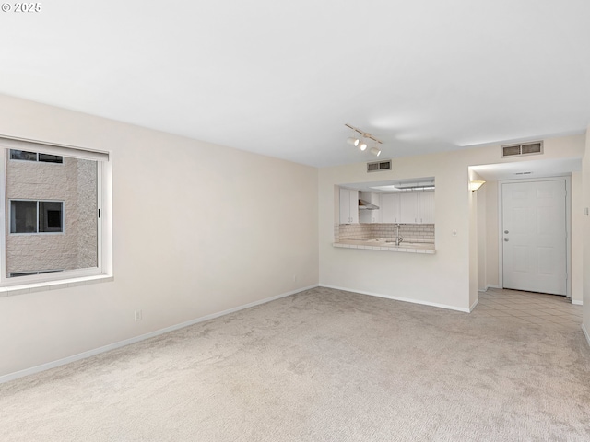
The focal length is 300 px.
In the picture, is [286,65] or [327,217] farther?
[327,217]

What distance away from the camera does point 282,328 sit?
13.0 feet

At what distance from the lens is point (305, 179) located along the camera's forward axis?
6082mm

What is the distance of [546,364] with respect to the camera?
296 centimetres

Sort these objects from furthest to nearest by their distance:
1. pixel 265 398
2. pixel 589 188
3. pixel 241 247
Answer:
pixel 241 247 → pixel 589 188 → pixel 265 398

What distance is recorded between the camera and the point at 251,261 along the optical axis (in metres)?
4.96

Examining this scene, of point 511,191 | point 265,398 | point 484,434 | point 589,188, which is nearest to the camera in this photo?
point 484,434

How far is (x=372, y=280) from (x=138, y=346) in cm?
399

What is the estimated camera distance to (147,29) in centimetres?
176

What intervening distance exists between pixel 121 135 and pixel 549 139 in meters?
5.35

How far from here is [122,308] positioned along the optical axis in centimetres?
341

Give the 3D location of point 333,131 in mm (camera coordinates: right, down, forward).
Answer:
(473, -1112, 3752)

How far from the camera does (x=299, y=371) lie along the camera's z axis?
9.30 feet

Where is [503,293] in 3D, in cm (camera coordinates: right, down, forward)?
(403, 140, 585)

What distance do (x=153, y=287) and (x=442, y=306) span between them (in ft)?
14.2

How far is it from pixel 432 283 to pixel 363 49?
418 cm

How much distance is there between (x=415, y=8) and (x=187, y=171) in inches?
128

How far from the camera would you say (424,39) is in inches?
72.2

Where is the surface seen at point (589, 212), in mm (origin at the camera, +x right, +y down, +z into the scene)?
(3356, -100, 3457)

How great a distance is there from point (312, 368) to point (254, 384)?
582mm

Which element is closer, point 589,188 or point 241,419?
point 241,419

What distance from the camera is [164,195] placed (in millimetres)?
3811

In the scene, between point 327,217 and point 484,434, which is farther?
point 327,217
